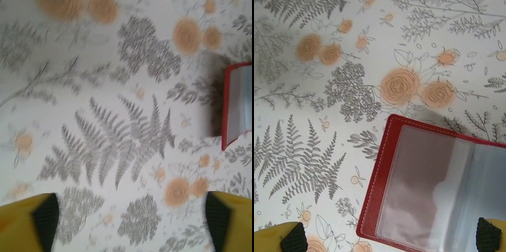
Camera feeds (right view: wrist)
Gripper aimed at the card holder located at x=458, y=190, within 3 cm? no
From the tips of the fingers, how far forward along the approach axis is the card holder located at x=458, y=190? Estimated 8.2 cm.
